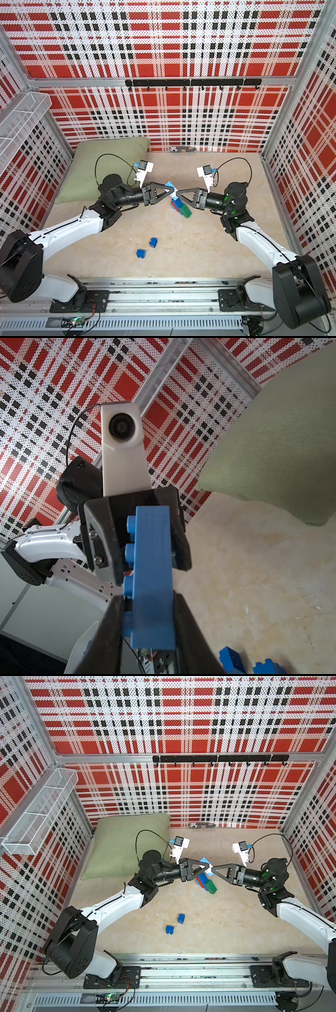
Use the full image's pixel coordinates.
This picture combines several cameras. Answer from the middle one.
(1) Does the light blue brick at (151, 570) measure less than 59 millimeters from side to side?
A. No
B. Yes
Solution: B
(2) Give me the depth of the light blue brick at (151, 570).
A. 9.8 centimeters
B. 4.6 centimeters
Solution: A
